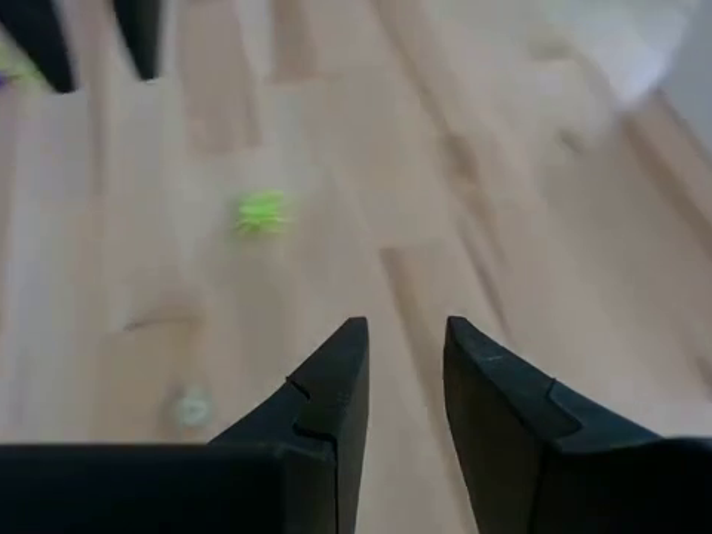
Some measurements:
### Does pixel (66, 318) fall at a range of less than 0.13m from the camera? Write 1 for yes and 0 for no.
0

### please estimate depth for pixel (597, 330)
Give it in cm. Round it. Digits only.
22

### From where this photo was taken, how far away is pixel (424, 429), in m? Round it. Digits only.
0.20

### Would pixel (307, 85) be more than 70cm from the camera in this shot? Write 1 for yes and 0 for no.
0

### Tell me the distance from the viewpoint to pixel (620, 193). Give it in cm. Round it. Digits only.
26

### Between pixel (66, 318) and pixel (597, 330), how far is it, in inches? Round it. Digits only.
10

